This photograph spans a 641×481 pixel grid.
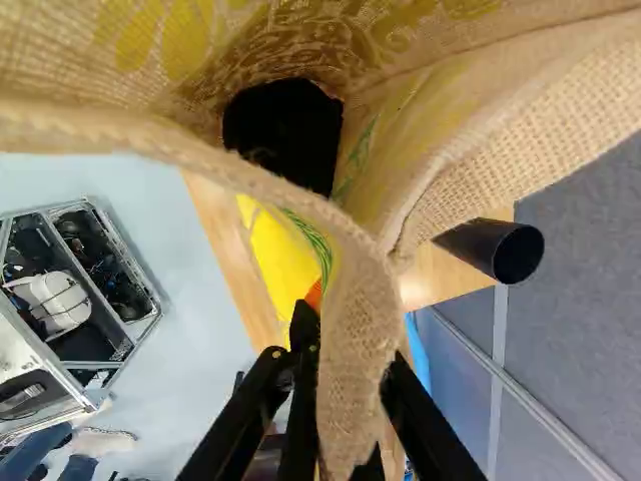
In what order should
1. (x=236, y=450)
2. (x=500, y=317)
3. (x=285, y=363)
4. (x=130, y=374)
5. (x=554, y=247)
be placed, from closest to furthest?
(x=236, y=450)
(x=285, y=363)
(x=554, y=247)
(x=500, y=317)
(x=130, y=374)

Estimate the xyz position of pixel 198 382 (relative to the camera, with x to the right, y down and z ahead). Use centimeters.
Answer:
(-71.9, 72.3, 130.2)

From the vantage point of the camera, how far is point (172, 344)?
120.0cm

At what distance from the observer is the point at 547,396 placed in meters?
0.600

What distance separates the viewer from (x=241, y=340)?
1.273 meters

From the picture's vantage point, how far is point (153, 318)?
1.095 m

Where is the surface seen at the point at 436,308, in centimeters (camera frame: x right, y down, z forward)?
(45.7, 24.9, 102.8)

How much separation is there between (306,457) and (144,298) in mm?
1208

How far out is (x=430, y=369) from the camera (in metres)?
1.239

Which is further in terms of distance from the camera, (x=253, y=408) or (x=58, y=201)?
(x=58, y=201)

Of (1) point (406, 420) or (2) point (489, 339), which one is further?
(2) point (489, 339)

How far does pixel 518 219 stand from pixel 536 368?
0.400 m

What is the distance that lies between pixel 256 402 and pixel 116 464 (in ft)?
7.097

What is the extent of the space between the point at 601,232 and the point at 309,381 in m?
0.568

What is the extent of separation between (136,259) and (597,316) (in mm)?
1486

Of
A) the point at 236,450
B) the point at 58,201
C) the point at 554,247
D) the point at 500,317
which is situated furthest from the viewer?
the point at 58,201

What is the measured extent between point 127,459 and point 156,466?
17.4 centimetres

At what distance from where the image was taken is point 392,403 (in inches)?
4.37

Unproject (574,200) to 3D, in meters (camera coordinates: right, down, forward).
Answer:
(0.449, -0.091, 0.429)

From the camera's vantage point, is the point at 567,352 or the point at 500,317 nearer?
the point at 567,352

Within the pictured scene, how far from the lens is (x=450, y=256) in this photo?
0.519 metres

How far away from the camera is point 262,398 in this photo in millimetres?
104

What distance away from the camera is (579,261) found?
44.7 centimetres
